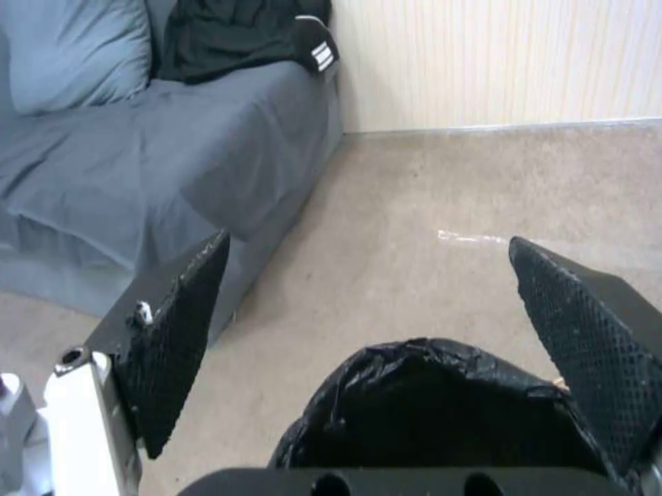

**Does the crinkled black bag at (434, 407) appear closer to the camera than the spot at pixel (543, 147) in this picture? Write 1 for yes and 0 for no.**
1

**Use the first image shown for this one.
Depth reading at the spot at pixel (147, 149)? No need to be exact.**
~66 centimetres

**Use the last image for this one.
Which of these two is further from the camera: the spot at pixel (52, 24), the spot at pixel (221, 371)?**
the spot at pixel (52, 24)

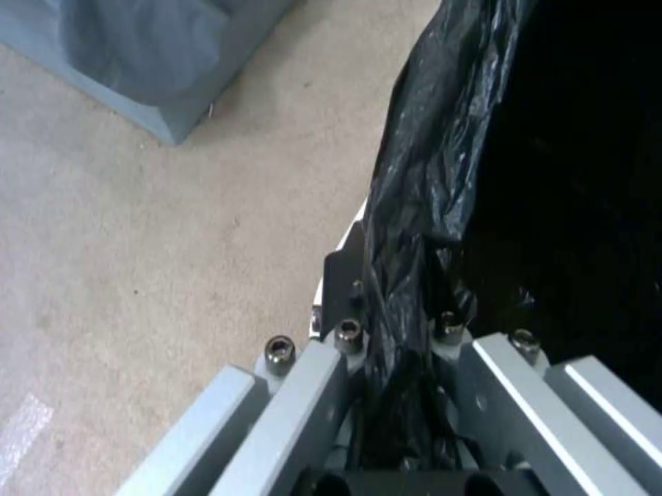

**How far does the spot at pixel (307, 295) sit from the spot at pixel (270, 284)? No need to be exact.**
~5 centimetres

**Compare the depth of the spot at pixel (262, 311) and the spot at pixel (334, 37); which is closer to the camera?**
the spot at pixel (262, 311)

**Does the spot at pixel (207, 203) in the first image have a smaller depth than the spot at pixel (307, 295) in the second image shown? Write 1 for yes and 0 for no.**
0

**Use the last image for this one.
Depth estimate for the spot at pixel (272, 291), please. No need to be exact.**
~47 centimetres

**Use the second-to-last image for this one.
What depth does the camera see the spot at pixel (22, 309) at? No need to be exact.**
~98 centimetres

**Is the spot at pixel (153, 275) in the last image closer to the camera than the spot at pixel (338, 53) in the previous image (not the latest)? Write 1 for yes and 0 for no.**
1

